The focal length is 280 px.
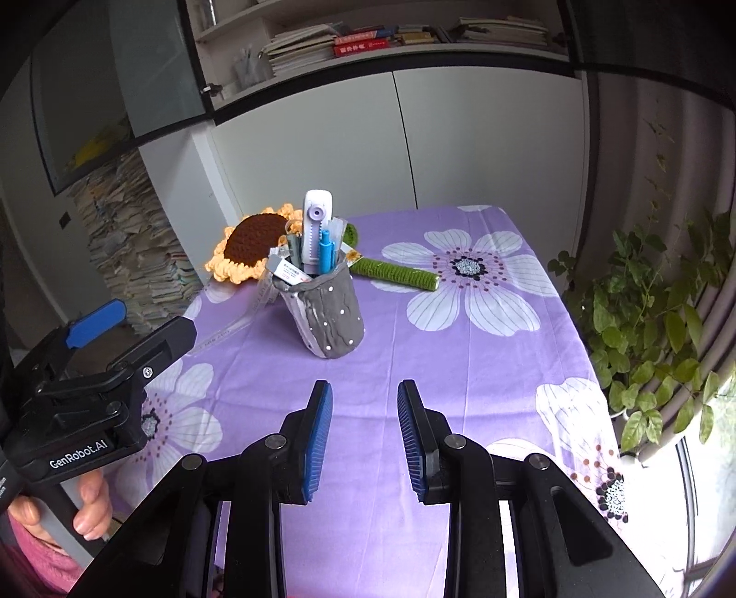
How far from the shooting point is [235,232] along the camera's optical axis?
43.9 cm

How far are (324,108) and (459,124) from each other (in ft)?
1.08

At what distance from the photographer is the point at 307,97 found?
20.98 inches

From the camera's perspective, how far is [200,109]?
52.3 centimetres

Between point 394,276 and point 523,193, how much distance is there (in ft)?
1.87

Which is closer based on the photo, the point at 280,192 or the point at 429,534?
the point at 429,534

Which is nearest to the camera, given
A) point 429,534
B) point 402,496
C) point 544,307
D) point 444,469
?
point 444,469

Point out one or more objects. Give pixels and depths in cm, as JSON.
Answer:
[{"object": "fuzzy green stem", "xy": [398, 273], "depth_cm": 35.2}]

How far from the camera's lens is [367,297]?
358 millimetres

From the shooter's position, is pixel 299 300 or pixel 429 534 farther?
pixel 299 300

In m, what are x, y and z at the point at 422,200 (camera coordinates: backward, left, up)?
(-0.706, -0.154, 0.305)

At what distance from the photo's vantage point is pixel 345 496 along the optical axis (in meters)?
0.18

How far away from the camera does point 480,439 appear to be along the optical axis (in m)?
0.20

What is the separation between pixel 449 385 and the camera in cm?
24.1

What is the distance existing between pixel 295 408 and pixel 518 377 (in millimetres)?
211

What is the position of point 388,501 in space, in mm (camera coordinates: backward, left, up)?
(-177, -17, -139)

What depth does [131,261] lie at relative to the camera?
3.245 feet

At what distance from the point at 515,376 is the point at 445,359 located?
0.07 meters
